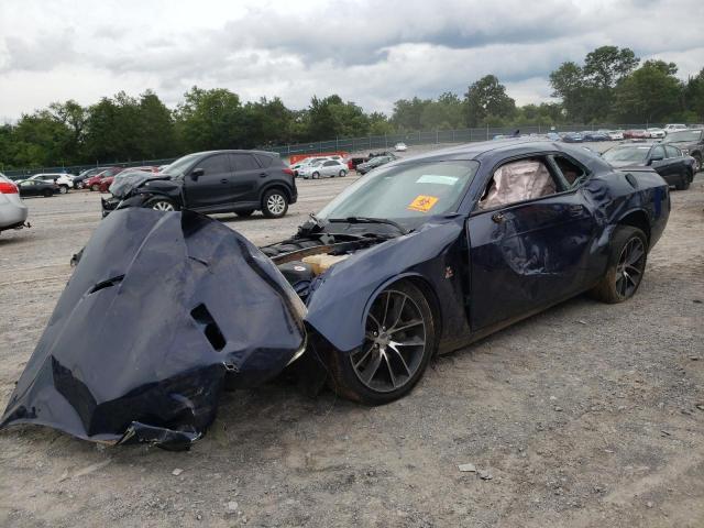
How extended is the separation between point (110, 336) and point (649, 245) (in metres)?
4.94

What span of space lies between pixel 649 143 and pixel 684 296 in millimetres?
12016

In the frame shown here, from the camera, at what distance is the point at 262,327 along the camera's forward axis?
9.89 ft

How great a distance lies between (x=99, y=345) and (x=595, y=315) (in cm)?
400

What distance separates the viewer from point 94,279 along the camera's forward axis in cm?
322

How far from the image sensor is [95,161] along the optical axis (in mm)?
79125

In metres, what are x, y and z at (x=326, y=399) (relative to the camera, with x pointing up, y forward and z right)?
(-0.83, 3.66, -0.16)

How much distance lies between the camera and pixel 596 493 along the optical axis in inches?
105

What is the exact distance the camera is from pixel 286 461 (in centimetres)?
301

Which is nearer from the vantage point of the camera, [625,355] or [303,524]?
[303,524]

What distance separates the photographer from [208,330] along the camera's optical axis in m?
2.93

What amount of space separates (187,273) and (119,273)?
38 cm

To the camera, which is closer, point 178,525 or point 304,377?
point 178,525

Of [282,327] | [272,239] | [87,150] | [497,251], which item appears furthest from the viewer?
[87,150]

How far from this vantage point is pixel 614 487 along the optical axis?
270 cm

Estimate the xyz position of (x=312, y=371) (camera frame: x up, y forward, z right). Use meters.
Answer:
(-0.62, 3.47, -0.23)

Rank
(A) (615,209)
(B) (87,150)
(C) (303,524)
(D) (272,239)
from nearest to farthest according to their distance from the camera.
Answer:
(C) (303,524) → (A) (615,209) → (D) (272,239) → (B) (87,150)

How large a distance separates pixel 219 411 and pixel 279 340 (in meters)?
0.85

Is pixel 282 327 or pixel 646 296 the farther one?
pixel 646 296

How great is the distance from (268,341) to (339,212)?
204 cm

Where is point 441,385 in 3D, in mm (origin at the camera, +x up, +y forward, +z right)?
(-777, 3826, 573)

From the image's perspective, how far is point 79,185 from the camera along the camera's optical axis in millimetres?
44031

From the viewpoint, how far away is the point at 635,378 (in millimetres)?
3830
